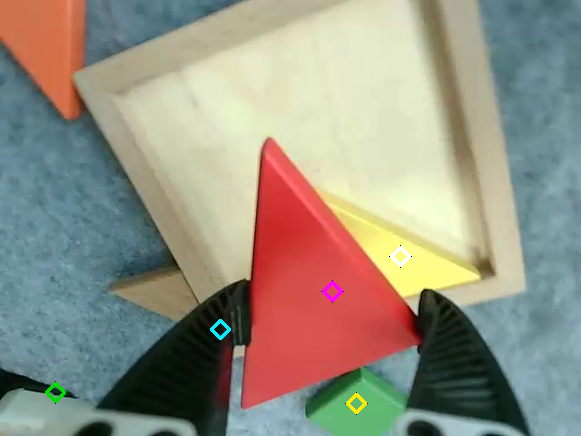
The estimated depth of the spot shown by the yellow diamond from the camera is 182 mm.
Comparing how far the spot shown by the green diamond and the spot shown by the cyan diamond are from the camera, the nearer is the spot shown by the cyan diamond.
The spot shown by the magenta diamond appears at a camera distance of 105 mm.
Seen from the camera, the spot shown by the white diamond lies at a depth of 150 mm.
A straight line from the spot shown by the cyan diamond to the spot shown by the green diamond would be 146 mm long.
